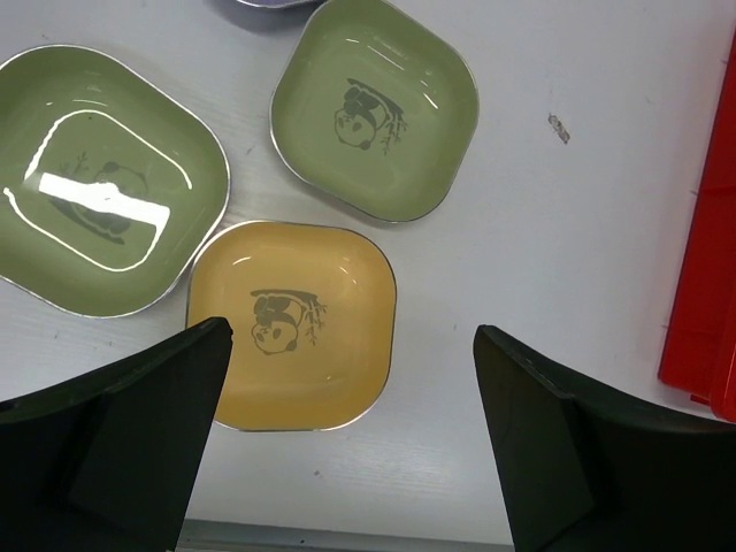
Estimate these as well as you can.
Query: Along the approach axis, how far is the plate located at (116, 181) ahead of the jaws?
A. 3.1 inches
B. 24.7 inches
C. 6.1 inches
D. 12.3 inches
Result: C. 6.1 inches
Query: How far does the red rectangular plastic bin located at (698, 365) sit to either side of the jaws?
A. left 12.5 inches
B. right 12.5 inches
Result: B. right 12.5 inches
Query: With respect to the gripper, is the plate located at (116, 181) located on the left or on the right?
A. right
B. left
Result: B. left
